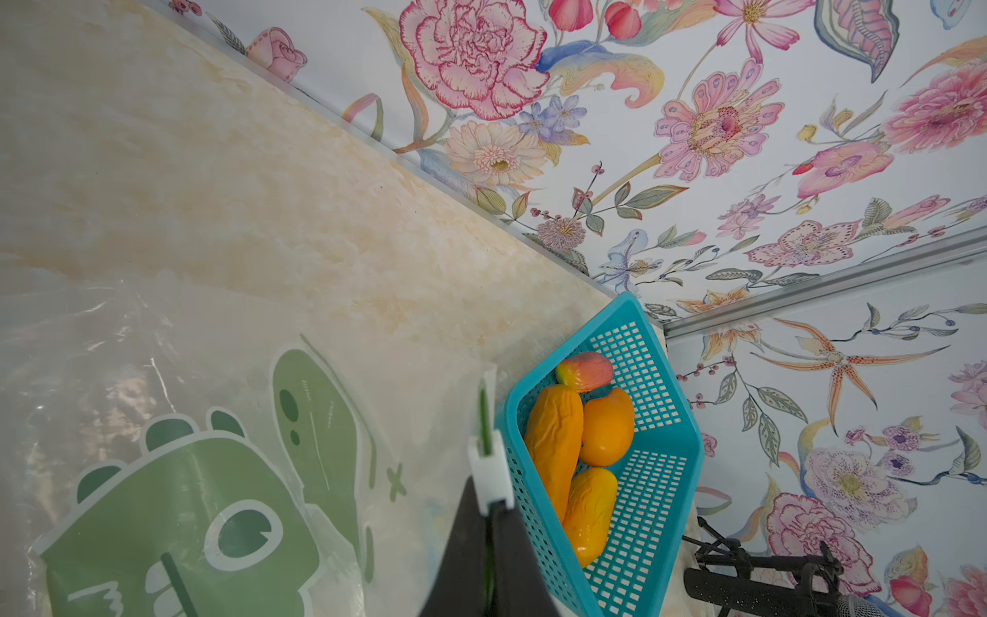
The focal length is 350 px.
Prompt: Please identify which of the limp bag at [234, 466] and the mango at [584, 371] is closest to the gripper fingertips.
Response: closer: the limp bag

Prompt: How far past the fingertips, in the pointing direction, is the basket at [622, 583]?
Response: That'd be 0.143 meters.

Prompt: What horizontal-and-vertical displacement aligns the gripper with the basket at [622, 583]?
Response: Move 0.146 meters to the right and 0.340 meters down.

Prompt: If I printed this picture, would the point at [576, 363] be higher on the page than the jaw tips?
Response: Yes.

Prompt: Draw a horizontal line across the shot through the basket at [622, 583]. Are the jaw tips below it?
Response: No.

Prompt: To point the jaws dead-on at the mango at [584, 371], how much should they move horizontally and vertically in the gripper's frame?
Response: To center the mango at [584, 371] on the tool axis, the gripper moves 0.136 meters to the right and 0.219 meters down.

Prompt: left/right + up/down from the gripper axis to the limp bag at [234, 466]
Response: The sideways and vertical offset from the gripper's axis to the limp bag at [234, 466] is 0.188 meters to the left and 0.129 meters down.

